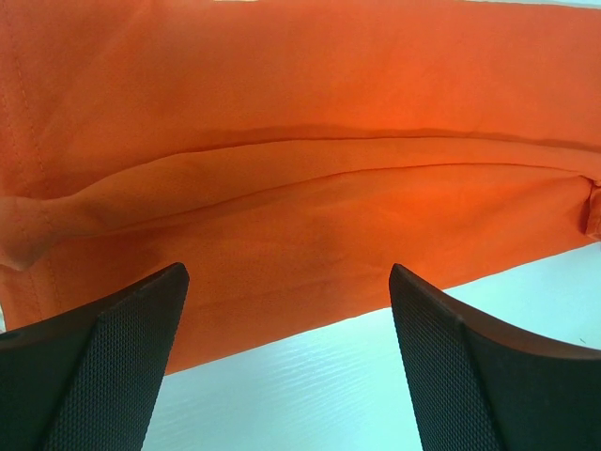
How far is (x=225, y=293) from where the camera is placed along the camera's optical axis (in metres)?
0.18

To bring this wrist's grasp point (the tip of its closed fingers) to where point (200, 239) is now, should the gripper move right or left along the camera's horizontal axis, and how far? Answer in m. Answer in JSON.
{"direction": "left", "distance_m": 0.040}

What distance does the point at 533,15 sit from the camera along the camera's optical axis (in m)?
0.24

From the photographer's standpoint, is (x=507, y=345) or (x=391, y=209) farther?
(x=391, y=209)

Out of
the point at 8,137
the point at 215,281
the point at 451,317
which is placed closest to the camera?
the point at 451,317

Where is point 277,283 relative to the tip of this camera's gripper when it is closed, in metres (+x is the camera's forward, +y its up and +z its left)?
(0.041, -0.011, 0.006)

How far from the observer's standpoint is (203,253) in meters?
0.17

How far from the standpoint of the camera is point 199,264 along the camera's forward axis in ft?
0.56

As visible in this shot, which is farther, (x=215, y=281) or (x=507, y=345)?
(x=215, y=281)

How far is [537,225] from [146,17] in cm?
29.3

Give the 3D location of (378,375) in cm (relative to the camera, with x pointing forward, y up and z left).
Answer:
(25.2, -10.0, -5.4)

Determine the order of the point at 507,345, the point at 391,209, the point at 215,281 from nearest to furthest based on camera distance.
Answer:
the point at 507,345 → the point at 215,281 → the point at 391,209

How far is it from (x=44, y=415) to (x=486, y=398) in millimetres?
84

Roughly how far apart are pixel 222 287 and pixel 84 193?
0.231 feet

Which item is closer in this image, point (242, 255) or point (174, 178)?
point (174, 178)

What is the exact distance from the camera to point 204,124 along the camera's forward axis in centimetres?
16.0

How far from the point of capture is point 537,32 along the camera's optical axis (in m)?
0.24

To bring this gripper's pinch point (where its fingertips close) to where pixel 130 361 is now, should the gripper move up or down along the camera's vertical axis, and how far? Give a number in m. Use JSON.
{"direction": "down", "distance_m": 0.020}

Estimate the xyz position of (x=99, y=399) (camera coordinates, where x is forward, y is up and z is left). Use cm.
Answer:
(8.6, -4.0, 4.7)

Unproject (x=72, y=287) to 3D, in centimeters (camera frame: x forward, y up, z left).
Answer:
(14.8, -2.4, 9.2)

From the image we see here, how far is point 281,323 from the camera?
0.655 feet

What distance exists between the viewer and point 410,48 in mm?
201

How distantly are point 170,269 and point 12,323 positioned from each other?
0.226ft

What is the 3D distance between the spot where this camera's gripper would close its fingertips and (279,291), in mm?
46

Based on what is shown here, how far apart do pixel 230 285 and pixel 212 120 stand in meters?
0.08

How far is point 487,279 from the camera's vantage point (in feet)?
0.93

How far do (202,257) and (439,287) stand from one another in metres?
0.17
